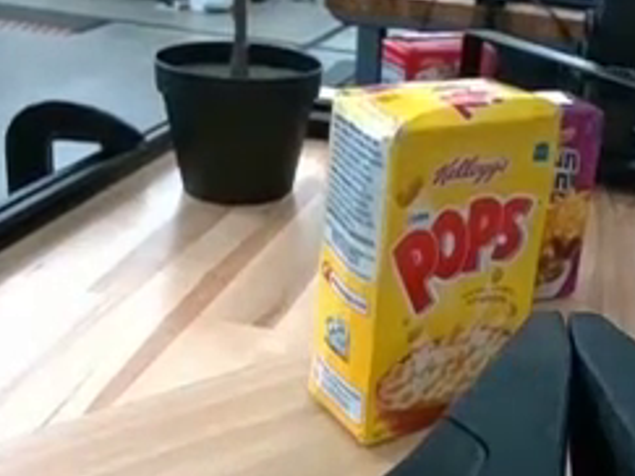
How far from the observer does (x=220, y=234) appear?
0.621 meters

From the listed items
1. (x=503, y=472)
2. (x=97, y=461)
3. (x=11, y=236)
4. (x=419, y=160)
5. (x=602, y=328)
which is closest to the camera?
(x=503, y=472)

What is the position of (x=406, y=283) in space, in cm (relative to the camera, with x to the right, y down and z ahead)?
(3.2, 1.6, 29.9)

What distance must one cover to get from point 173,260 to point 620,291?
0.969 ft

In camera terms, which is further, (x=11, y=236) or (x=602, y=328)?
(x=11, y=236)

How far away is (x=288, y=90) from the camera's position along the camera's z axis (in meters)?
0.623

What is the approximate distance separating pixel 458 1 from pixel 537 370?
1828mm

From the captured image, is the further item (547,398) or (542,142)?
(542,142)

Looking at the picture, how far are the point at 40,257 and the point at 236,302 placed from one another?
0.447 feet

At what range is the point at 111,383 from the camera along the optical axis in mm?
448

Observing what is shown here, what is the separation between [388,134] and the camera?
26.9 centimetres

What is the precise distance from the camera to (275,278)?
557 millimetres

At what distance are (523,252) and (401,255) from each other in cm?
6.5

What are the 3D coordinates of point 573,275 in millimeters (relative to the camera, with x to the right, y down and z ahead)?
(165, 25, 530)

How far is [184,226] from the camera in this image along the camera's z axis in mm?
629

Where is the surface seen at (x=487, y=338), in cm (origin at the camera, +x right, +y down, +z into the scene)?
(6.9, 4.1, 33.7)

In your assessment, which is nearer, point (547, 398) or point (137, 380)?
point (547, 398)

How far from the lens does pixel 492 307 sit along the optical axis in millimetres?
331

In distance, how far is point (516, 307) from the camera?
0.340 metres

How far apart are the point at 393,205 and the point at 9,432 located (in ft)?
0.747

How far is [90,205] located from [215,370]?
0.246 metres

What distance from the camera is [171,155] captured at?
29.89 inches

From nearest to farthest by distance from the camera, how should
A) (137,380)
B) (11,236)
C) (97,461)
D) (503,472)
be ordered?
(503,472) < (97,461) < (137,380) < (11,236)
